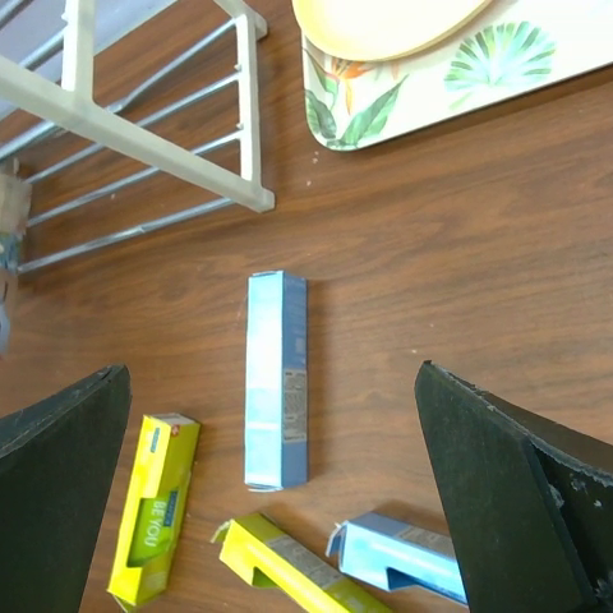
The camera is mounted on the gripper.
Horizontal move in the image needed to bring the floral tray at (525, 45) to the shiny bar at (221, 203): left.
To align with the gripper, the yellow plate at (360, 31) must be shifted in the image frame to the left.
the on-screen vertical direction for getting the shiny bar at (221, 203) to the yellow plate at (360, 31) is up
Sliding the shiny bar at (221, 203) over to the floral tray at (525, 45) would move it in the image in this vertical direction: up.
